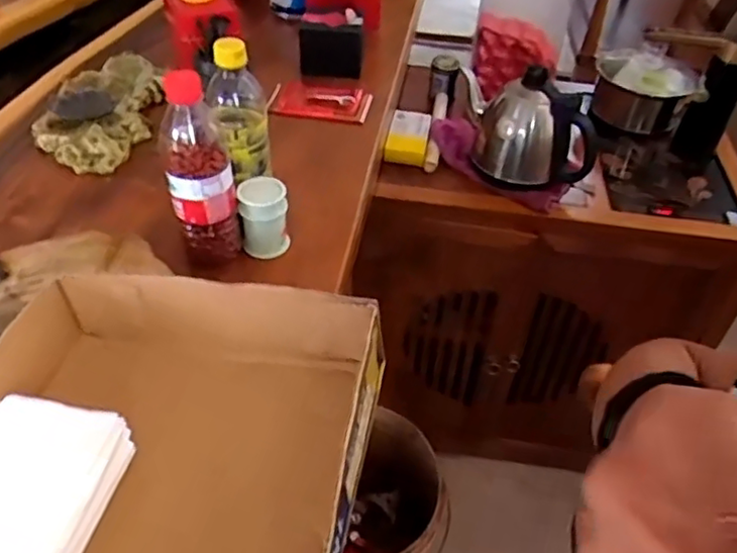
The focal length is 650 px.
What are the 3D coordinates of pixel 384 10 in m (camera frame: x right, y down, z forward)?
(0.029, -0.494, 1.213)

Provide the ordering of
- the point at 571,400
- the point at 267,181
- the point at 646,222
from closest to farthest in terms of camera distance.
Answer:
the point at 267,181 → the point at 646,222 → the point at 571,400

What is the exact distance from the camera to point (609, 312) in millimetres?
1048

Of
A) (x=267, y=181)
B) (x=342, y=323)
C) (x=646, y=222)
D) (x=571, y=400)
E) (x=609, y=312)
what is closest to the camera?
(x=342, y=323)

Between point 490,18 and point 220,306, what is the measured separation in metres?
0.770

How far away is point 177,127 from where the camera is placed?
63.9cm

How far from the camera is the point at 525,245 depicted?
37.74 inches

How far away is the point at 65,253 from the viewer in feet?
2.156

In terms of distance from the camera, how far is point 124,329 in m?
0.574

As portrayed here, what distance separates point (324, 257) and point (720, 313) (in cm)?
67.1

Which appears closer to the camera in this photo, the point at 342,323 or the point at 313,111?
the point at 342,323

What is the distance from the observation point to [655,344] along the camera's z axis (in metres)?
0.463

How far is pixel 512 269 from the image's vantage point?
3.282 ft

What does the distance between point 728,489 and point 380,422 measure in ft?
3.218

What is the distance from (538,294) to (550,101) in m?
0.313

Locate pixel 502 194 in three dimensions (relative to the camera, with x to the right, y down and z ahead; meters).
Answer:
(0.197, -0.120, 0.952)

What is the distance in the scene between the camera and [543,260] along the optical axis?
978 millimetres

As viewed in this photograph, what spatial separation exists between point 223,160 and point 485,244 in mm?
446

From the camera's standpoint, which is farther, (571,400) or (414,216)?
(571,400)

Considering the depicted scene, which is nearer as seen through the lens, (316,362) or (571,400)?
(316,362)

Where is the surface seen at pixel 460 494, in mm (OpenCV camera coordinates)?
(191, 449, 1341)

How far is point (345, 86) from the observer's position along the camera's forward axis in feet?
3.304

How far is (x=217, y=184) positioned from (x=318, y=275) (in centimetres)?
17.2
